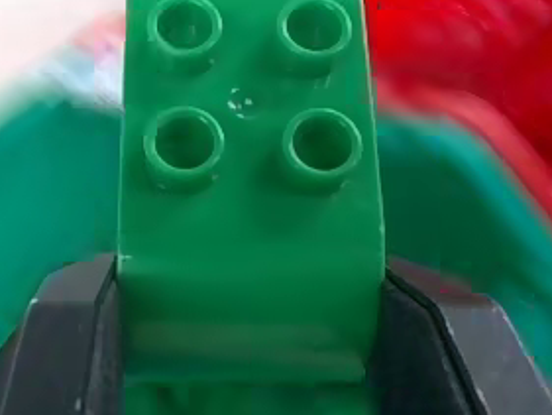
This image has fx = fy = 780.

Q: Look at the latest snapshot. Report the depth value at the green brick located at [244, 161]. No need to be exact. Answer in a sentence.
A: The depth is 4 in.
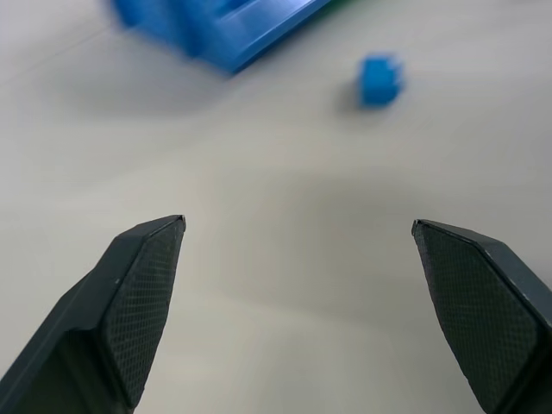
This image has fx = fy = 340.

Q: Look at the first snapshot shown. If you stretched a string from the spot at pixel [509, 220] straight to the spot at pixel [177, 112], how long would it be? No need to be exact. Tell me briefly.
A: Around 5 in.
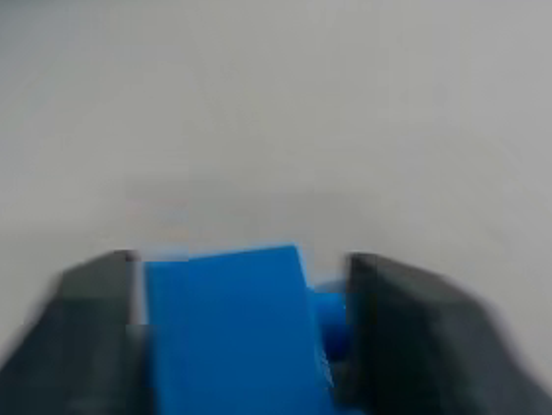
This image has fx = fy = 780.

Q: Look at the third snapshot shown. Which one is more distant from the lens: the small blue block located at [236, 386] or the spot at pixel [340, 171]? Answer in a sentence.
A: I think the spot at pixel [340, 171].
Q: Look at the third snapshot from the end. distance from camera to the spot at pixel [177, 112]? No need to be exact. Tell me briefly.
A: Somewhere near 4 in.
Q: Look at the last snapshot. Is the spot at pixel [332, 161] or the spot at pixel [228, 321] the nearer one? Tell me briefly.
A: the spot at pixel [228, 321]
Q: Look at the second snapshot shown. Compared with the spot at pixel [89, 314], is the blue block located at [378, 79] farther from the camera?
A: Yes
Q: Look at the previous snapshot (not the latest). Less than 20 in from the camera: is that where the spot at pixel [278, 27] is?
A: Yes
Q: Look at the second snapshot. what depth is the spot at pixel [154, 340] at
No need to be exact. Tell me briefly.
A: Approximately 3 in.
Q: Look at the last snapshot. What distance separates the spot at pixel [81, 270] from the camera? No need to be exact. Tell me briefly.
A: 3 in or so.
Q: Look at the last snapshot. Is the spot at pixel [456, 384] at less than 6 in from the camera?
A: Yes
